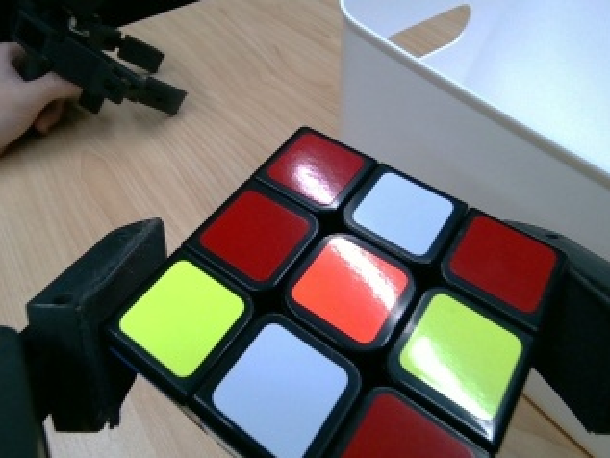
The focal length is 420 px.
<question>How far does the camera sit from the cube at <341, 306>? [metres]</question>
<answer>Around 0.068 m</answer>
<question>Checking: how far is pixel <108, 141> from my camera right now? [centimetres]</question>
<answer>Around 36.1 cm</answer>
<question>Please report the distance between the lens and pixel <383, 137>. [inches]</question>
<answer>Around 7.8 in</answer>
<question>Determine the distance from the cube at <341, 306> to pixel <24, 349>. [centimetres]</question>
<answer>Around 5.0 cm</answer>
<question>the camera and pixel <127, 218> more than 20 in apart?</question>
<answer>No</answer>
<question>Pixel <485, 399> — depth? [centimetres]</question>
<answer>Around 6.1 cm</answer>
